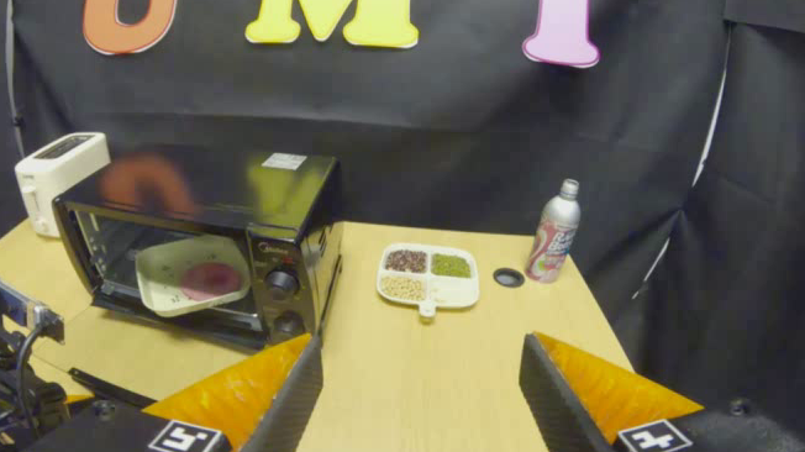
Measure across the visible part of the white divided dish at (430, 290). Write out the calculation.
Actual size ≈ 15.9 cm
Edges: (376, 276), (478, 287)
Apparent size = √((478 - 376)² + (287 - 276)²) = 103 px
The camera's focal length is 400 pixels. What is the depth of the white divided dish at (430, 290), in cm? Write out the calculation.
Depth = focal length · actual size / apparent size = 400 · 15.9 / 103 = 61.7 cm
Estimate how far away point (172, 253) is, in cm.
47.7
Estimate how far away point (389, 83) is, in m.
0.733
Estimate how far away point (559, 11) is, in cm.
66.4
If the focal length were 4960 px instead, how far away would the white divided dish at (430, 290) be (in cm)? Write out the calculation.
Depth = focal length · actual size / apparent size = 4960 · 15.9 / 103 = 765.7 cm
